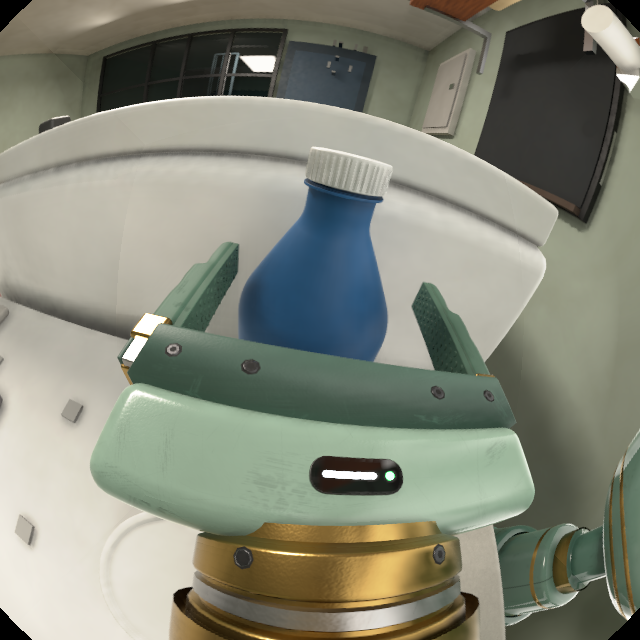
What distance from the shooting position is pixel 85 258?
0.793ft

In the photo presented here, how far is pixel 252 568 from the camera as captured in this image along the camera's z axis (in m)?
0.025

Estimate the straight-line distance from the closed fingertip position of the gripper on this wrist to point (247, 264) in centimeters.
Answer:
13.3

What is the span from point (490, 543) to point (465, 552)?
33 mm

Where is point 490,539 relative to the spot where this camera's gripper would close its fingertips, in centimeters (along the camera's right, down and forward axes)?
(15.4, 23.4, -0.7)

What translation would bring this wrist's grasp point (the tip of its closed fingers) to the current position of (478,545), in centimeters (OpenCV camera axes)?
(13.8, 23.2, -1.0)

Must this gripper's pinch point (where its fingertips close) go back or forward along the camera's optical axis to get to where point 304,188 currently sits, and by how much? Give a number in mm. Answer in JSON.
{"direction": "forward", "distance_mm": 55}

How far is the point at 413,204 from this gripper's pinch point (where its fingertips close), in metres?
0.130

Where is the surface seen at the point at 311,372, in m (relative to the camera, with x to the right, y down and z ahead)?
(-0.002, 0.013, 0.063)

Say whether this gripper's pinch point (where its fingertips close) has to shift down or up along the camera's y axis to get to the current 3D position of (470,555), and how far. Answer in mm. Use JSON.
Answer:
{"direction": "down", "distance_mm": 235}

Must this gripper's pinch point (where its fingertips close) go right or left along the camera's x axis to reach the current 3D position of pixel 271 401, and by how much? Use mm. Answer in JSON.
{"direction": "left", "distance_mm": 17}

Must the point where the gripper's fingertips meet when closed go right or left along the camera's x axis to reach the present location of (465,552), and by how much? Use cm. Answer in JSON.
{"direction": "right", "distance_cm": 12.1}

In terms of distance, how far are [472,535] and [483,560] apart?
0.031 meters

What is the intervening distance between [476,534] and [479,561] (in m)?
0.029

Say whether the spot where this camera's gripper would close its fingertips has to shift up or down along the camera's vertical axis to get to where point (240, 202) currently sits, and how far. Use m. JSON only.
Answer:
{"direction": "up", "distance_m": 0.080}

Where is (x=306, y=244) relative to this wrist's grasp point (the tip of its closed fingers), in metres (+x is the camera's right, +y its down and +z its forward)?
(-0.013, -0.010, -0.028)

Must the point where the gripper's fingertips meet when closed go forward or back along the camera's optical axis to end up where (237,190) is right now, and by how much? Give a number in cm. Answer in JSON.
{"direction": "forward", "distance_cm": 5.4}

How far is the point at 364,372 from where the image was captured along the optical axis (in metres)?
0.066

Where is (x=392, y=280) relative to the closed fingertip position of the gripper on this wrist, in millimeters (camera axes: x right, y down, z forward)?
(68, -14, 108)

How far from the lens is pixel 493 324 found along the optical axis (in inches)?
11.40
